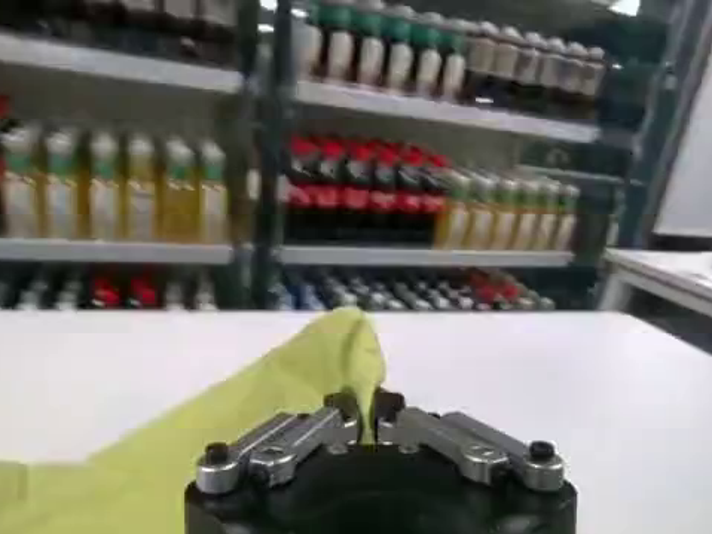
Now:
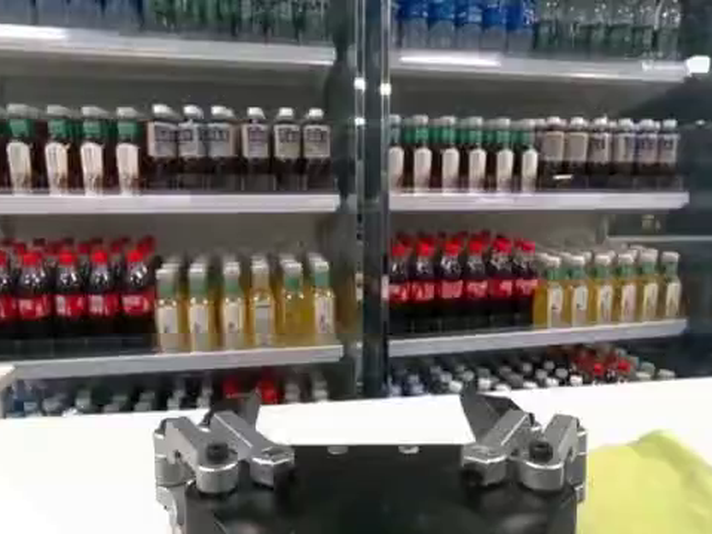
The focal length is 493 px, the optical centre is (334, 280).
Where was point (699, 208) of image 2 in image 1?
[605, 146]
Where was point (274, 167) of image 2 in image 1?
[163, 25]
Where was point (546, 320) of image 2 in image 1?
[446, 241]
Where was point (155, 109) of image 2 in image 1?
out of view
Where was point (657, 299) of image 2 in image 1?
[552, 231]
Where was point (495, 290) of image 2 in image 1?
[401, 205]
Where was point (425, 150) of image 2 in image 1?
[345, 36]
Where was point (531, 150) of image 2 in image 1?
[457, 56]
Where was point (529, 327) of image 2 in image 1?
[429, 247]
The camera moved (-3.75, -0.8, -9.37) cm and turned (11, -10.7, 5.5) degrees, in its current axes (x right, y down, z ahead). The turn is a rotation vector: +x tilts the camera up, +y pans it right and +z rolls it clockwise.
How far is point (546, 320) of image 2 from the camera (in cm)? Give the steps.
Same point in image 1: (446, 241)
Lens distortion: small
Corrected for the turn = (446, 241) rotated by (-11, 10.7, -5.5) degrees = (549, 321)
Shift in x = 549 − 546 = 3 px, too small to triangulate
Estimated depth ≈ 131.1 cm
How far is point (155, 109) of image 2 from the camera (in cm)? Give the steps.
Same point in image 1: out of view, so can't triangulate
Estimated depth ≈ 110.3 cm
